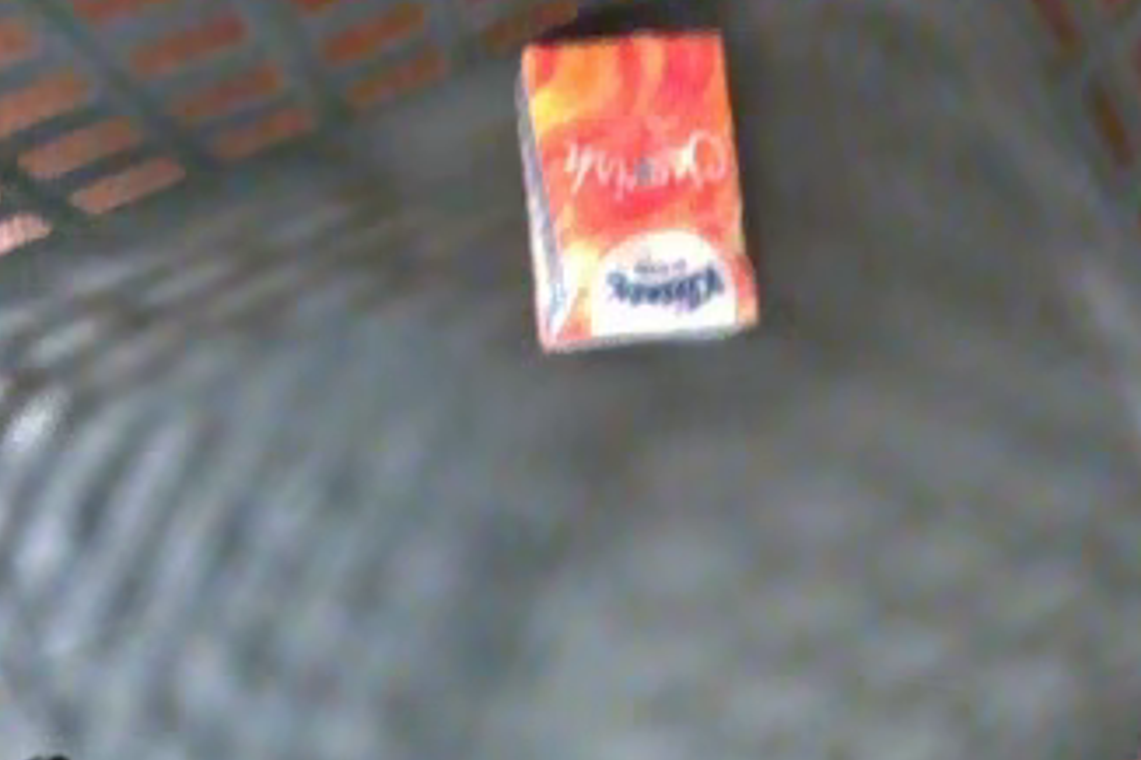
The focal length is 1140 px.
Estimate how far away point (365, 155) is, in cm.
30.0
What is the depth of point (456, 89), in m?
0.296
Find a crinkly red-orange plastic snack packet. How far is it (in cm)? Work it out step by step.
Location: (645, 274)
Edges: (624, 37), (650, 337)
Span in pixels = sqrt((650 - 624)^2 + (337 - 37)^2) = 301 px
Actual span: about 7.3 cm
Distance from the camera = focal length * actual span / span in pixels = 1140 * 7.3 / 301 = 27.6 cm
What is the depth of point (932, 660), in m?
0.297
